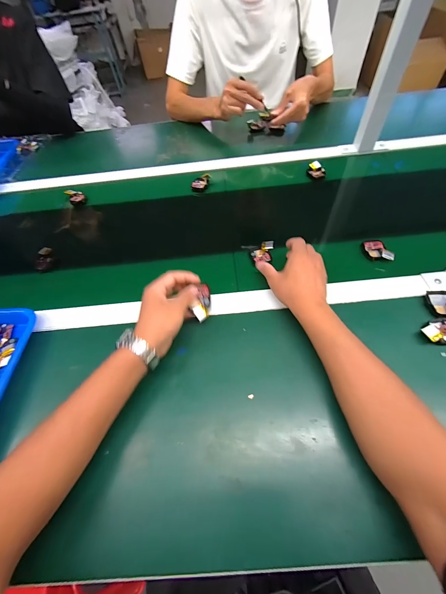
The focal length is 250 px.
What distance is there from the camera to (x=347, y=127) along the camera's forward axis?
841 mm

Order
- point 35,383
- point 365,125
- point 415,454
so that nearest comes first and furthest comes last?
point 415,454
point 35,383
point 365,125

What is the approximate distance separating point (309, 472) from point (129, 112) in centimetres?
293.2

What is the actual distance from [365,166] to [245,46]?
49.8 cm

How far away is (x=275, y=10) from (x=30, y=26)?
2.253ft

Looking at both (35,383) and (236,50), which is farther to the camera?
(236,50)

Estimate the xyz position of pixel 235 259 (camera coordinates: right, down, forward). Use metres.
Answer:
(0.023, -0.072, 0.485)

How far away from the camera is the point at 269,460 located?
30.2 cm

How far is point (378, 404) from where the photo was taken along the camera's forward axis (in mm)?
271

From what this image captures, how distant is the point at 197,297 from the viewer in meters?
0.391

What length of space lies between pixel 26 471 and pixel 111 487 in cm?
10.4

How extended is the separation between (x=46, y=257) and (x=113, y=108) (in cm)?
149.9

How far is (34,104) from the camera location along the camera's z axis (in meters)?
0.760

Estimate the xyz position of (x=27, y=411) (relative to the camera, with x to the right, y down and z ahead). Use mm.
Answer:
(-277, 163, 357)

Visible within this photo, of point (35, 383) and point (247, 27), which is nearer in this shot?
point (35, 383)

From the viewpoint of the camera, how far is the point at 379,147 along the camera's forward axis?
2.127 feet

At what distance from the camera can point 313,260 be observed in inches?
14.98

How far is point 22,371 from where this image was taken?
385 millimetres

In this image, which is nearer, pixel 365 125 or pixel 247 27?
pixel 365 125

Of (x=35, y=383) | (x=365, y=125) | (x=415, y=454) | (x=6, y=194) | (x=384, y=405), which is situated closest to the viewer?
(x=415, y=454)

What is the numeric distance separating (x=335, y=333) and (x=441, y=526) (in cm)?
18.9

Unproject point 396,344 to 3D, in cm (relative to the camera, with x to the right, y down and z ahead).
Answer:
(25.2, 6.9, 36.6)

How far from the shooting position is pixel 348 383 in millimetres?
296
